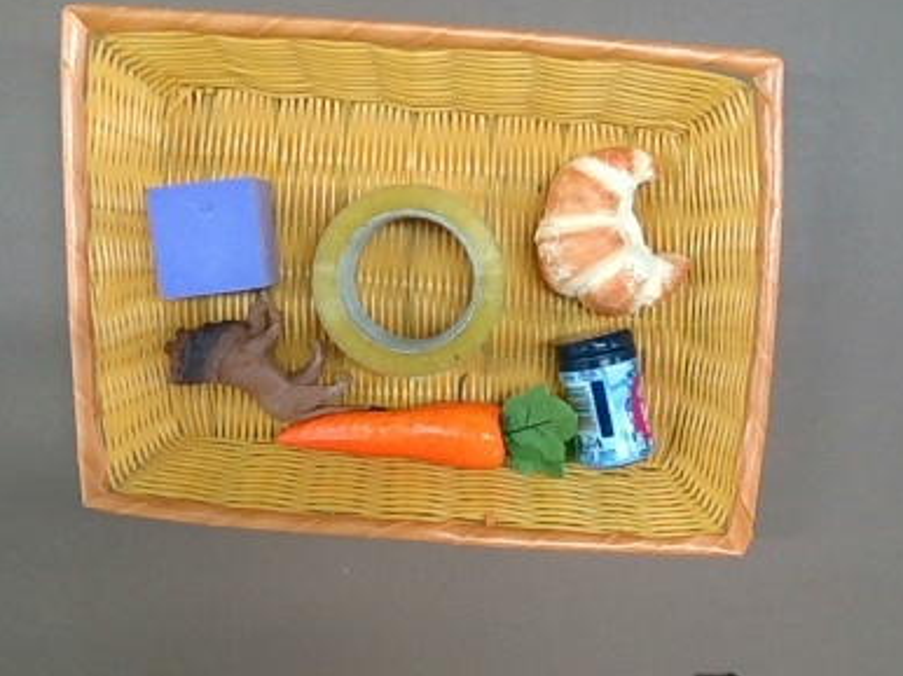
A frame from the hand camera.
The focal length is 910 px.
Q1. Would the basket at <331, 111> fit inside a box that only just holds the tape?
A1. no

Q2. A case fits the basket at <331, 111> snugly. Would there be room to spare if the tape were put in it instead?
A2. yes

